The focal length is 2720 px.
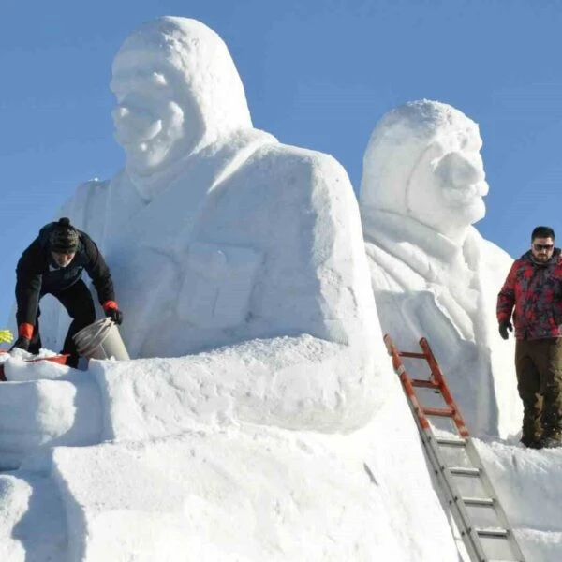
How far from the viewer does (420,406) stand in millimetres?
15867

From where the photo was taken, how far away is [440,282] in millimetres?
17558

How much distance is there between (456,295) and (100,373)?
5.72 meters

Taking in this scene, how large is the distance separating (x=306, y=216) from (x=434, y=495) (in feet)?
5.11

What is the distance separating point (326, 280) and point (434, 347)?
3.95 metres

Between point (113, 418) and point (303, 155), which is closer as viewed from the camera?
point (113, 418)

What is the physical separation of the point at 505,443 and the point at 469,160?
2.53 metres

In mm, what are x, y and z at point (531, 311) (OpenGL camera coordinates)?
(1477, -179, -16034)

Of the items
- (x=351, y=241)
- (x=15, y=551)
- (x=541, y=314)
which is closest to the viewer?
(x=15, y=551)

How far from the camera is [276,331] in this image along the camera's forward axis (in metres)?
13.1

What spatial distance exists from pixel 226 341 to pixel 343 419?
0.98 meters

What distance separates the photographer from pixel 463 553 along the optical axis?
1424cm

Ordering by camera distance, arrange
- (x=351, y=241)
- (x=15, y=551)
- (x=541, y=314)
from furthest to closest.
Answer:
(x=541, y=314) → (x=351, y=241) → (x=15, y=551)

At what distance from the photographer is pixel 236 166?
14.3m

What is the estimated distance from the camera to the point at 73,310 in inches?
558

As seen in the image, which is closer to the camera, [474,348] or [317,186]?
[317,186]

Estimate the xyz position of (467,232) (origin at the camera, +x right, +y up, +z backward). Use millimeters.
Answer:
(1253, 323, -18229)

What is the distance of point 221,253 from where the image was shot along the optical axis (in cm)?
1370

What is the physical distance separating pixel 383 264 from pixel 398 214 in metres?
0.69

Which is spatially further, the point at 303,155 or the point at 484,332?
the point at 484,332

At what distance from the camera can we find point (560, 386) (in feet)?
52.2

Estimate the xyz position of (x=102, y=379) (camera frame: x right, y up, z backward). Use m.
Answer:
(-0.79, -0.44, -12.06)

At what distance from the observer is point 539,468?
1547 centimetres
